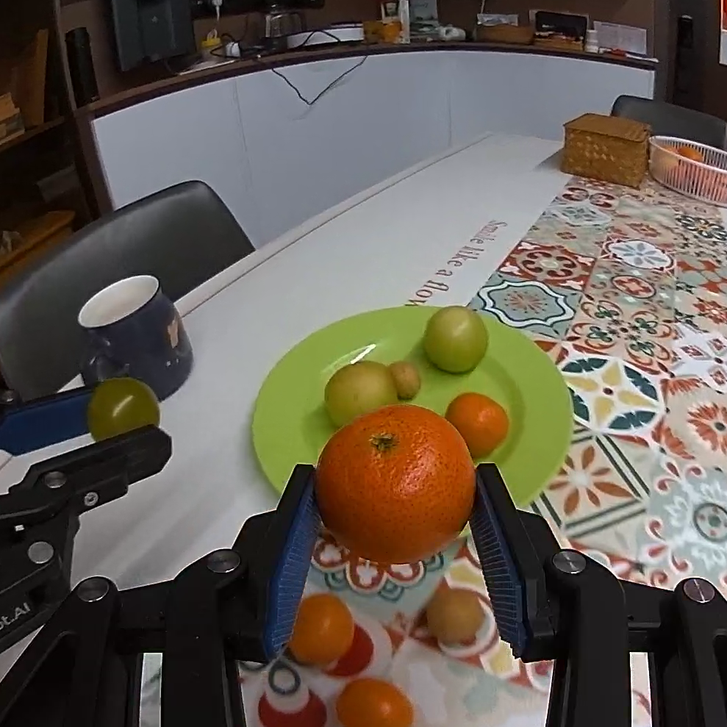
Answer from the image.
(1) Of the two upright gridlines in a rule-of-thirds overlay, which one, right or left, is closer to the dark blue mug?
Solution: left
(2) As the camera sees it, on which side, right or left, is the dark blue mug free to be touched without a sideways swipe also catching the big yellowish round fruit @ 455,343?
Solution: left
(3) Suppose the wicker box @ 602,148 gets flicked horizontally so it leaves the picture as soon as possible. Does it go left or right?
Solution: right
